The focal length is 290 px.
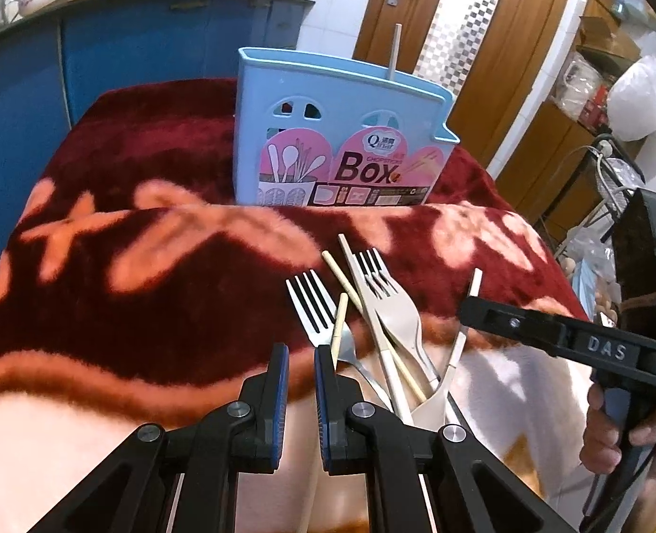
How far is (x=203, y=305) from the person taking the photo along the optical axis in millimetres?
151

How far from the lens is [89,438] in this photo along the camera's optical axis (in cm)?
8.7

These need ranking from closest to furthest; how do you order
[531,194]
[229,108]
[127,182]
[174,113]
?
[127,182], [174,113], [229,108], [531,194]

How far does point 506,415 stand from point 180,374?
20.3cm

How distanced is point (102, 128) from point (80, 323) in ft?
0.847

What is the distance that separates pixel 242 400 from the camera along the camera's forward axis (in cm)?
7.9

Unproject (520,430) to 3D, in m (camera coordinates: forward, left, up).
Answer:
(0.147, -0.137, -0.111)

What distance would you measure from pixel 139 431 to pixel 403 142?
0.232 metres

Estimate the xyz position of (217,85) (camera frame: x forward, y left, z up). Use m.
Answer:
(0.360, 0.161, 0.277)

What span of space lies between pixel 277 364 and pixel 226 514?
0.062 metres

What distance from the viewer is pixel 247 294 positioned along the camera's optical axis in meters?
0.162

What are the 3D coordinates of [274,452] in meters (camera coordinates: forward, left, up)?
(0.064, 0.013, -0.048)

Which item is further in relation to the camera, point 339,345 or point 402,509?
point 339,345

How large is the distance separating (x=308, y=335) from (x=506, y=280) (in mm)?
197

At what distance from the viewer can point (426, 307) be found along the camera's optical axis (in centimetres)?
19.2

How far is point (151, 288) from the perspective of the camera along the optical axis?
0.483 feet

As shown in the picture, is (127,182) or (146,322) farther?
(127,182)

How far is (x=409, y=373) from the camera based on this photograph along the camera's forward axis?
0.506 feet

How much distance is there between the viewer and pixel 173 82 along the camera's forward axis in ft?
1.156

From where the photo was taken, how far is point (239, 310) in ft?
0.510

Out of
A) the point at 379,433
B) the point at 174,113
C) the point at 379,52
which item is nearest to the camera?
the point at 379,433

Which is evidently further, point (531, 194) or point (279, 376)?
point (531, 194)

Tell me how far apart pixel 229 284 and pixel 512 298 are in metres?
0.232
